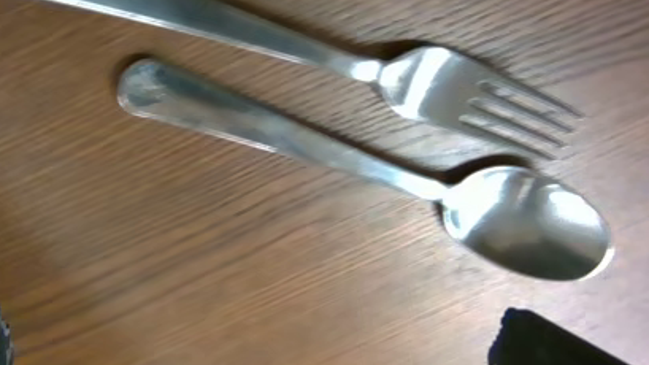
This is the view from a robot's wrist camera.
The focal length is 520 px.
Tell me the distance between the camera and the surface at (492,30). Answer: 18.0 centimeters
Can you tell how far the surface at (391,89) is from the camera? Answer: 17.7 centimeters
How far away does the surface at (72,143) sit from the point where this was shot? Answer: 15.4 centimeters
How far off is the surface at (632,2) from whoever took this picture? Answer: 19.1 centimeters
